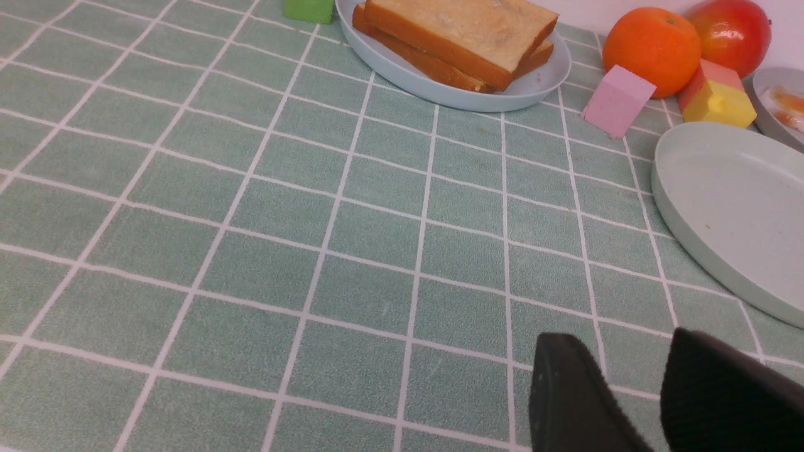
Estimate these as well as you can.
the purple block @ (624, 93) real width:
0.03 meters.
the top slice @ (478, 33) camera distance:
0.39 meters.
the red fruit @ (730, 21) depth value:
0.46 meters.
